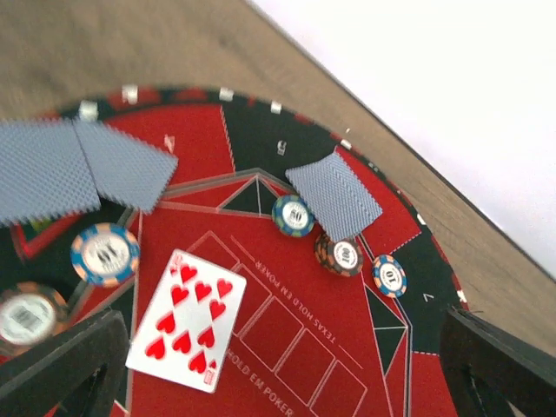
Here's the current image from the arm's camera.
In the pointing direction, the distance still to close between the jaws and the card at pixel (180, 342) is 0.099 meters.
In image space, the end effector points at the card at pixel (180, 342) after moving down.
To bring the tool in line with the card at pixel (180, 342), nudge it left.
